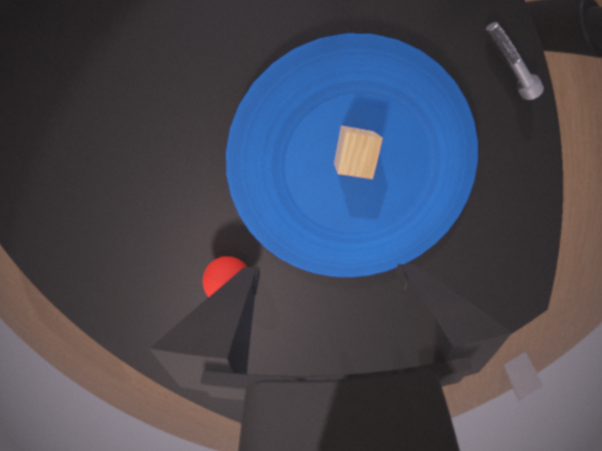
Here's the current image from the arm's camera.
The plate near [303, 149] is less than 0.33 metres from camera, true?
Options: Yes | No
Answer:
Yes
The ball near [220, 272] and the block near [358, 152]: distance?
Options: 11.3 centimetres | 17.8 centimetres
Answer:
17.8 centimetres
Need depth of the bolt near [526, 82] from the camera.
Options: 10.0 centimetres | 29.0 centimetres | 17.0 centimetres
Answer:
17.0 centimetres
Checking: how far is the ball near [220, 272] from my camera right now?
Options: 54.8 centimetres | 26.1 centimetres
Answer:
26.1 centimetres
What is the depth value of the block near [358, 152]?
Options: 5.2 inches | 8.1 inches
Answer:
8.1 inches
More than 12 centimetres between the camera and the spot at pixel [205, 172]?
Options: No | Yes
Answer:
Yes
